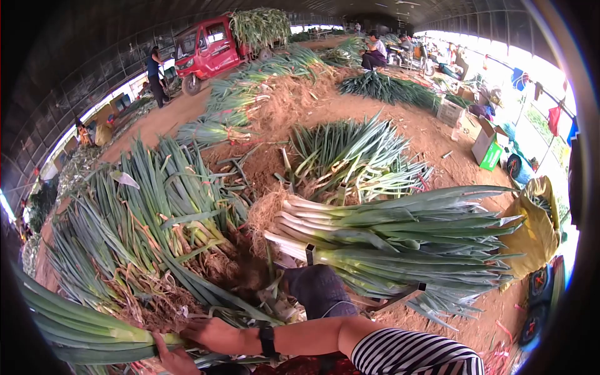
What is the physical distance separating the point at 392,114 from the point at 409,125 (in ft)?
0.780

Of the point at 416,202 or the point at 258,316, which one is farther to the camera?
the point at 258,316

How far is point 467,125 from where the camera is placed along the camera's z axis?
5.640 feet

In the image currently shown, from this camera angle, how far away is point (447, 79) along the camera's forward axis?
3138 millimetres

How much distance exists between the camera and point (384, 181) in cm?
112.8

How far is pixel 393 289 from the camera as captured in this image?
0.458 meters

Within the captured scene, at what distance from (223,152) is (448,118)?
264.2 cm

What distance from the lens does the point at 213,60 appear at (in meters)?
2.873

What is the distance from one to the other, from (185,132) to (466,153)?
307.0 cm

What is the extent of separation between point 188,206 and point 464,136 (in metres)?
2.693

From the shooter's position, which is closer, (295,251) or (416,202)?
(416,202)

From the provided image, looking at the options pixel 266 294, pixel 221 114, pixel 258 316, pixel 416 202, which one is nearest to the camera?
pixel 416 202

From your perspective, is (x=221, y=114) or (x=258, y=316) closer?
(x=258, y=316)

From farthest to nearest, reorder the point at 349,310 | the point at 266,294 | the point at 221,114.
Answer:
the point at 221,114, the point at 266,294, the point at 349,310

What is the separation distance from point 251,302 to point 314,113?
1.864 m

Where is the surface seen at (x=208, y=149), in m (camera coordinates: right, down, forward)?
(-0.814, -0.321, 1.733)

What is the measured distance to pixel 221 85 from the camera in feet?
6.248

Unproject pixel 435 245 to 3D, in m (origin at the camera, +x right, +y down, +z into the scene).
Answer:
(0.441, 0.193, 0.443)

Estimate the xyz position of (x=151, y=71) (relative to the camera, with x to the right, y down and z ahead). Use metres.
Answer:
(-2.677, -2.121, 2.435)

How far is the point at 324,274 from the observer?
481 mm

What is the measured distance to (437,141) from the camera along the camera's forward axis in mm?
1563

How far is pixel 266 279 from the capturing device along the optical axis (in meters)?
0.802

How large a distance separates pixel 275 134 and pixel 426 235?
1556 millimetres
